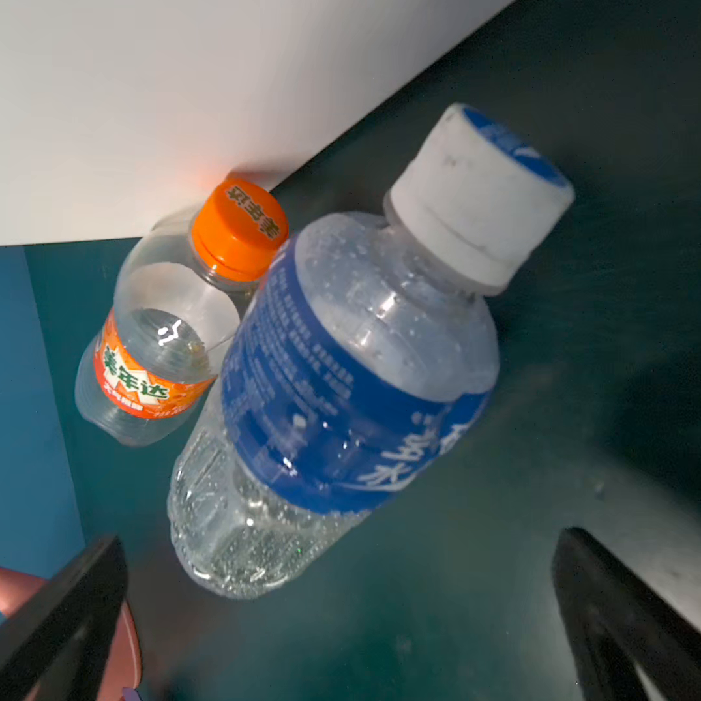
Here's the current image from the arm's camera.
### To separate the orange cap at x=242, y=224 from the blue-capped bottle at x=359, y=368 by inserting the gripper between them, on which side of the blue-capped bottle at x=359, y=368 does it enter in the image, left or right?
left

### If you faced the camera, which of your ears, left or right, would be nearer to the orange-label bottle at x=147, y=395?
right

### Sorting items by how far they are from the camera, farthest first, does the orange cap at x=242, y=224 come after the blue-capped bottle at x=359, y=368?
no

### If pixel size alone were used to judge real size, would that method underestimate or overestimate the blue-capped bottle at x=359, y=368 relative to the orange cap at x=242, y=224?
overestimate

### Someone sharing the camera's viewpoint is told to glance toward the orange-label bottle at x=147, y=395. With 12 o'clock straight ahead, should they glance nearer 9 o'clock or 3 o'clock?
9 o'clock

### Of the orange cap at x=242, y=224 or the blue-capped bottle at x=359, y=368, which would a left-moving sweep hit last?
the orange cap

